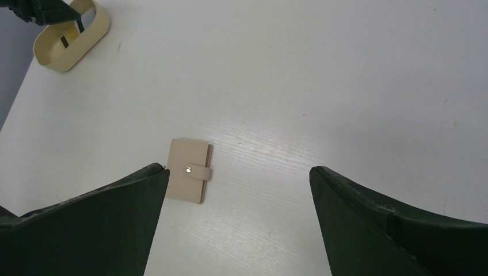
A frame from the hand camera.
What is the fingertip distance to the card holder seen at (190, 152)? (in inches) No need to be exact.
12 in
